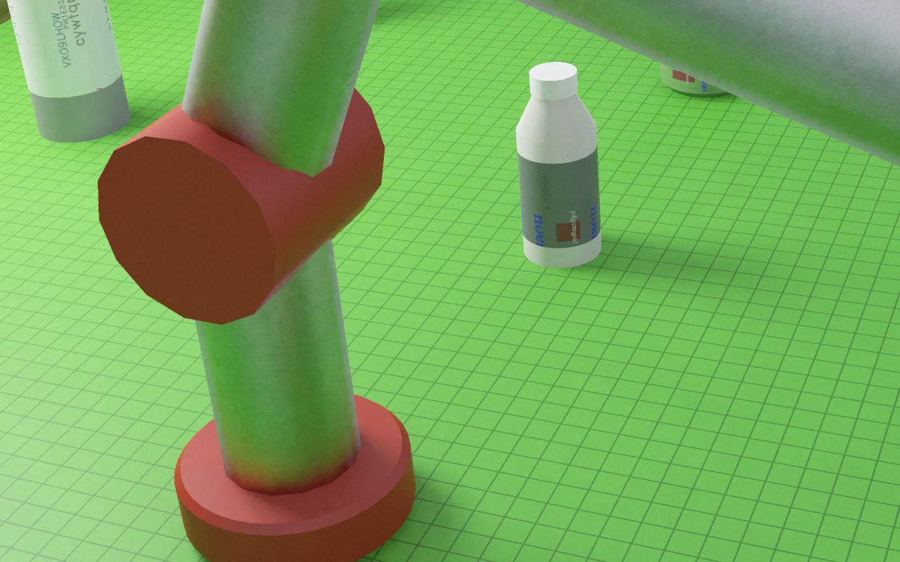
[request] Which is the more distant of pixel <18, 9> and pixel <214, 41>?
[reply] My answer is pixel <18, 9>.
[request] I'm trying to figure out how much farther back pixel <118, 4> is than pixel <272, 508>. Any idea in centimeters?
[reply] Roughly 77.3 cm farther from the camera.
[request] Is pixel <514, 40> or is pixel <417, 313> the farther one from the camera?
[reply] My answer is pixel <514, 40>.
